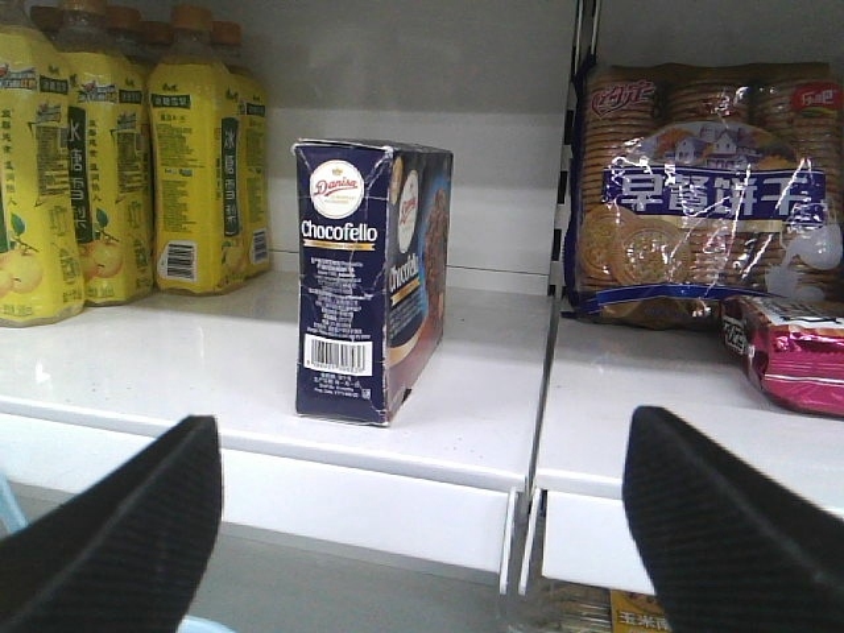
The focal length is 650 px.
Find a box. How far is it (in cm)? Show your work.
Position in the image: (369, 277)
Opposite edges: (367, 423), (374, 141)
Apparent size = √((374 − 367)² + (423 − 141)²) = 282 px
Real size ≈ 12.0 cm
Distance = focal length × real size / apparent size = 650 × 12.0 / 282 = 27.7 cm
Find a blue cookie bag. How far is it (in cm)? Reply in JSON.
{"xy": [699, 199], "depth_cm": 44.2}
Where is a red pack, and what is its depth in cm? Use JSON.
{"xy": [791, 350], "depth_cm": 30.0}
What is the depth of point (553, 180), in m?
0.553
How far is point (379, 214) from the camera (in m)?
0.263
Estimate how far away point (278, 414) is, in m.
0.296
